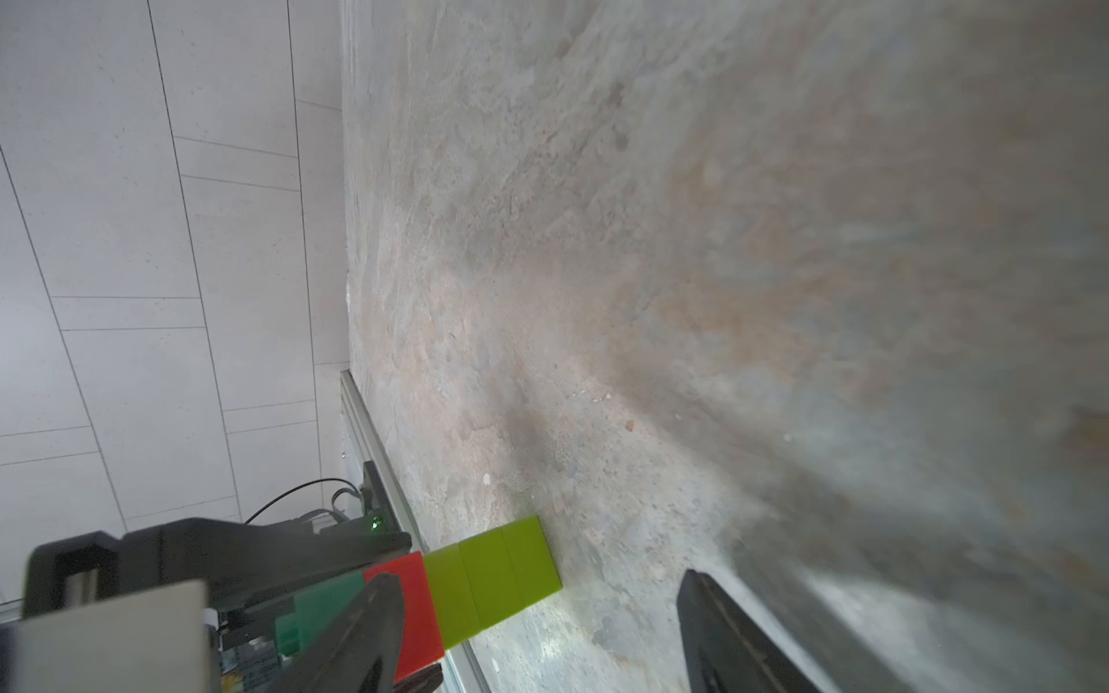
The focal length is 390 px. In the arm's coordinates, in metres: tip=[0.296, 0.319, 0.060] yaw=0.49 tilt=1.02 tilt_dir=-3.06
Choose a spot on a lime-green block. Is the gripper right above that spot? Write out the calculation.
Lime-green block: pixel (448, 583)
Where the gripper would land: (662, 532)
Error right in the picture ~ -0.066 m
Error up in the picture ~ -0.037 m
Picture right, in the arm's axes = (cos(yaw), sin(yaw)) = (cos(0.49), sin(0.49)) = (0.882, 0.471)
Picture up, in the arm's axes = (-sin(yaw), cos(yaw)) = (-0.471, 0.882)
Move = error right * picture right + error up * picture up = -0.066 * (0.882, 0.471) + (-0.037) * (-0.471, 0.882) = (-0.041, -0.064) m
Target = tip + move = (0.296, 0.319) + (-0.041, -0.064) = (0.255, 0.255) m
Distance to move = sqrt((-0.041)**2 + (-0.064)**2) = 0.076 m
Lined up (within 0.02 m)? 0.076 >= 0.02, so no
